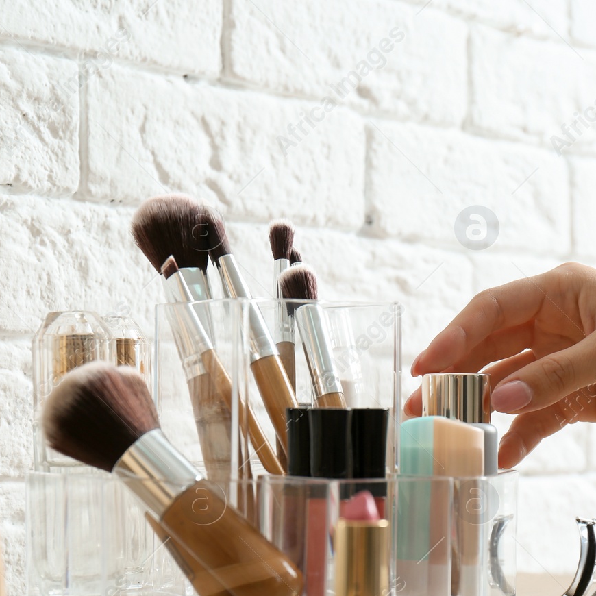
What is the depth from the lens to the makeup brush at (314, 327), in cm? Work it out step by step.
Edges: (293, 266), (333, 407)
True size parallel to the image plane ≈ 7.6 cm
Size in the image = √((333 − 293)² + (407 − 266)²) = 147 px
Focal length ≈ 950 px
Distance = focal length × true size ÷ size in the image = 950 × 7.6 ÷ 147 = 49.1 cm
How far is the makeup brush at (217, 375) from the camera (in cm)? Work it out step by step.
Edges: (165, 261), (273, 474)
True size parallel to the image plane ≈ 11.8 cm
Size in the image = √((273 − 165)² + (474 − 261)²) = 239 px
Distance = focal length × true size ÷ size in the image = 950 × 11.8 ÷ 239 = 46.9 cm
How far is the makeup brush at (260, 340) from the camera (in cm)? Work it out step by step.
Edges: (201, 217), (286, 440)
True size parallel to the image plane ≈ 12.1 cm
Size in the image = √((286 − 201)² + (440 − 217)²) = 239 px
Distance = focal length × true size ÷ size in the image = 950 × 12.1 ÷ 239 = 48.1 cm
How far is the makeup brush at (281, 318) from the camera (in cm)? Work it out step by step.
Edges: (282, 219), (291, 385)
True size parallel to the image plane ≈ 9.6 cm
Size in the image = √((291 − 282)² + (385 − 219)²) = 166 px
Distance = focal length × true size ÷ size in the image = 950 × 9.6 ÷ 166 = 54.9 cm
